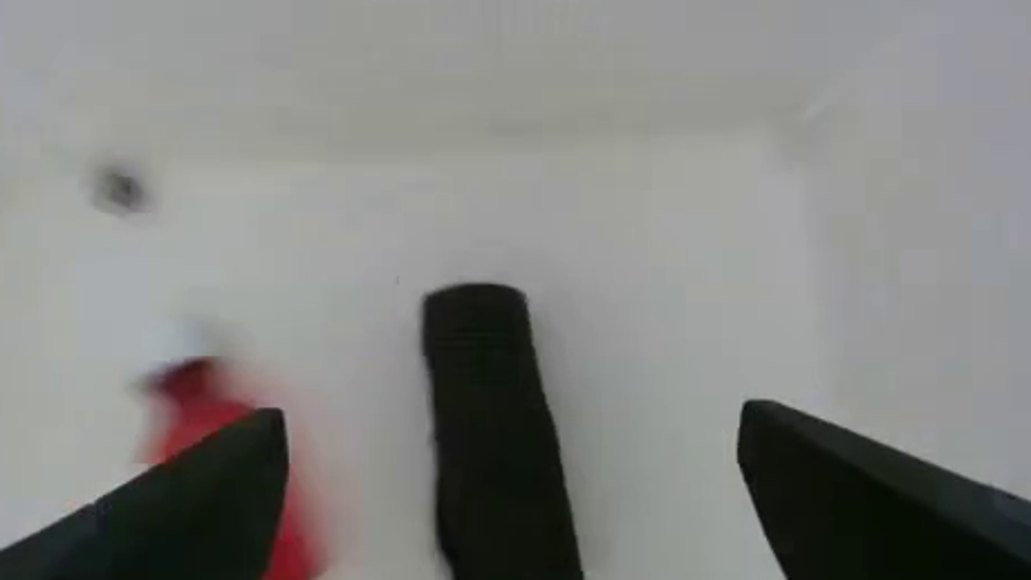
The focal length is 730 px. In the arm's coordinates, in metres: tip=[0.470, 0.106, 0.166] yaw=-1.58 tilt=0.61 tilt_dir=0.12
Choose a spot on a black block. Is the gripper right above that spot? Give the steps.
Black block: pixel (500, 480)
Going straight down, the gripper lands at: (511, 460)
Offset right in the picture: about -0.003 m
Offset up in the picture: about -0.006 m
Picture right, in the arm's axes = (cos(yaw), sin(yaw)) = (cos(-1.58), sin(-1.58)) = (-0.009, -1.000)
Picture up, in the arm's axes = (-sin(yaw), cos(yaw)) = (1.000, -0.009)
Move = offset right * picture right + offset up * picture up = -0.003 * (-0.009, -1.000) + (-0.006) * (1.000, -0.009) = (-0.006, 0.003) m
Target = tip + move = (0.470, 0.106) + (-0.006, 0.003) = (0.464, 0.109) m
Distance to move = sqrt((-0.006)^2 + 0.003^2) = 0.007 m
Lined up (within 0.02 m)? 0.007 < 0.02, so yes
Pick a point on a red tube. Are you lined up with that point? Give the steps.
Red tube: pixel (196, 415)
Going straight down, the gripper lands at: (511, 460)
Offset right in the picture: about -0.120 m
Offset up in the picture: about 0.019 m
Picture right, in the arm's axes = (cos(yaw), sin(yaw)) = (cos(-1.58), sin(-1.58)) = (-0.009, -1.000)
Picture up, in the arm's axes = (-sin(yaw), cos(yaw)) = (1.000, -0.009)
Move = offset right * picture right + offset up * picture up = -0.120 * (-0.009, -1.000) + 0.019 * (1.000, -0.009) = (0.020, 0.120) m
Target = tip + move = (0.470, 0.106) + (0.020, 0.120) = (0.490, 0.226) m
Distance to move = sqrt(0.020^2 + 0.120^2) = 0.122 m
Lined up (within 0.02 m)? 0.122 >= 0.02, so no
